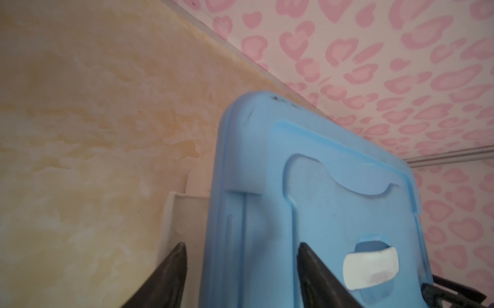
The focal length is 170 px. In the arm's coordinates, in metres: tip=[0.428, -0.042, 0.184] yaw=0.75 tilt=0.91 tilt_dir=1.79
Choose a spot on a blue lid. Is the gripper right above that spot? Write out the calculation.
Blue lid: pixel (306, 183)
Spot straight below the gripper: (239, 253)
Gap right in the image ≈ 0.047 m
Gap up in the image ≈ 0.037 m
Image right, in the arm's axes = (cos(yaw), sin(yaw)) = (cos(0.75), sin(0.75)) = (0.732, 0.682)
Image up, in the arm's axes = (-sin(yaw), cos(yaw)) = (-0.682, 0.732)
Move = gap right × image right + gap up × image up = 0.047 × (0.732, 0.682) + 0.037 × (-0.682, 0.732) = (0.009, 0.059) m
Goal = tip + move = (0.428, -0.042) + (0.009, 0.059) = (0.437, 0.017) m
Length of the move = √(0.009² + 0.059²) = 0.060 m
Lined up (within 0.02 m)? 0.060 ≥ 0.02, so no
